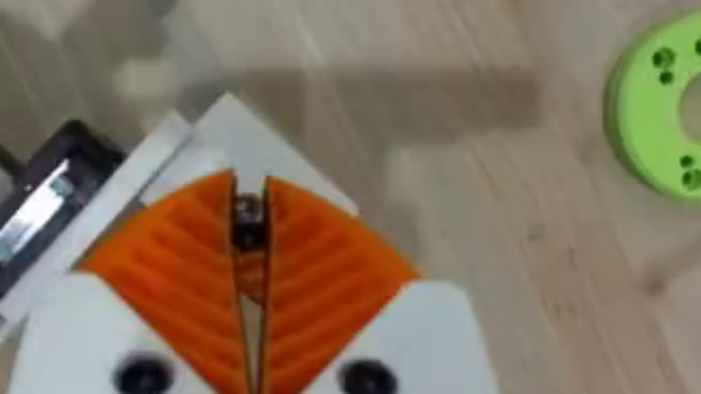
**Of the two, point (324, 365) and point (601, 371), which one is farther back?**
Point (601, 371).

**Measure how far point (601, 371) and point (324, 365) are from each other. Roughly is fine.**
About 32 cm.

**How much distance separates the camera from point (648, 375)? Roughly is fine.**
About 42 cm.

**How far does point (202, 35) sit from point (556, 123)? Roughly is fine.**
About 18 cm.

